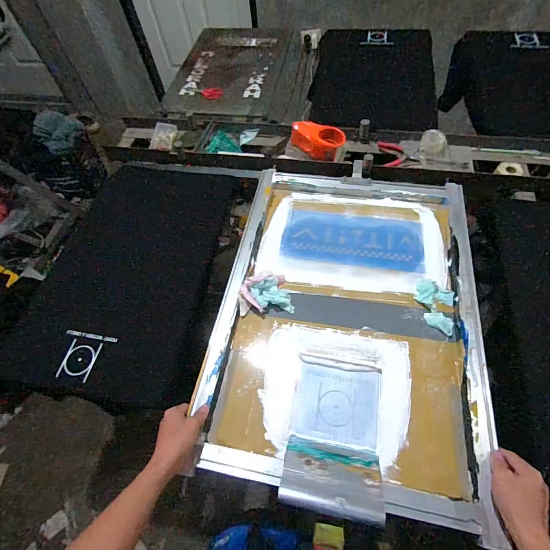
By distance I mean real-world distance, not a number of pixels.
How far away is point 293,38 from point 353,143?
1381mm

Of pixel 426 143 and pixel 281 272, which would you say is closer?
pixel 281 272

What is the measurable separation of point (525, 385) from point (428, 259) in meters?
1.014

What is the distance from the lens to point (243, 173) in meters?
0.973

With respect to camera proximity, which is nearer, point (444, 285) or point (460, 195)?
point (444, 285)

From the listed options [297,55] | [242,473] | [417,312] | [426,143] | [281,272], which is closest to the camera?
[242,473]

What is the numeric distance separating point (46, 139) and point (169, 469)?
227.1cm

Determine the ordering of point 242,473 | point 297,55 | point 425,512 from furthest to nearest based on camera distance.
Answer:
point 297,55 > point 242,473 > point 425,512

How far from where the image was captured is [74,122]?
2.164m

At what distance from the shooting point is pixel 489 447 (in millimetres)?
539

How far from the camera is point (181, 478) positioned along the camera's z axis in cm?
55.0

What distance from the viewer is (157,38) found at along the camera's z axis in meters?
2.244

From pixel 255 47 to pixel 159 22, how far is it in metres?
1.283

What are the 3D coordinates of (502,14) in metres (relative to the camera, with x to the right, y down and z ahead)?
(1.196, -1.368, 1.708)

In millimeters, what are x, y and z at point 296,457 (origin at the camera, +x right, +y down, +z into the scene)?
(36, 304, 542)

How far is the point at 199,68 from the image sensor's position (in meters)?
1.333

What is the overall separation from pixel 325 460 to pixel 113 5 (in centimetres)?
288.8

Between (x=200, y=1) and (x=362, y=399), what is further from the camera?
(x=200, y=1)

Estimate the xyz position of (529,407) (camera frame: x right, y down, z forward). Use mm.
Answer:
(1046, 543, 1335)

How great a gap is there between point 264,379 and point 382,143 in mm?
787

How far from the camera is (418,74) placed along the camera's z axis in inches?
44.42

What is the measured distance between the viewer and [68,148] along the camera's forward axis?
2106 millimetres

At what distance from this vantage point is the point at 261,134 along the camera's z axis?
109.2 cm
